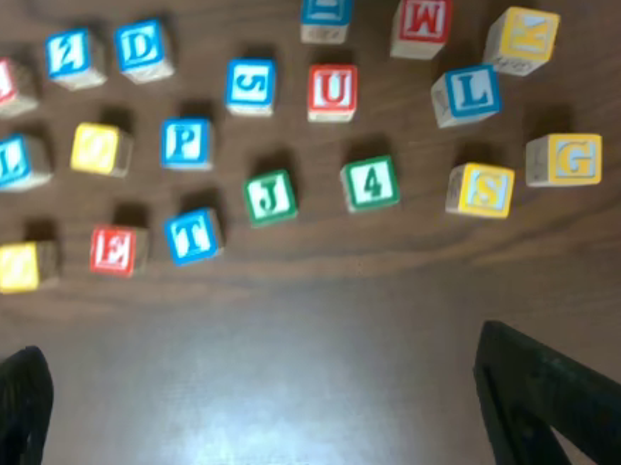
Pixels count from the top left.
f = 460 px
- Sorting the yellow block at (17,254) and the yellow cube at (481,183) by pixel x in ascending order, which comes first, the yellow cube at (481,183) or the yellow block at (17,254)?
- the yellow block
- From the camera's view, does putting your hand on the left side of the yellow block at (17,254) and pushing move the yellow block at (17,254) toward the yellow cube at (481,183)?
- yes
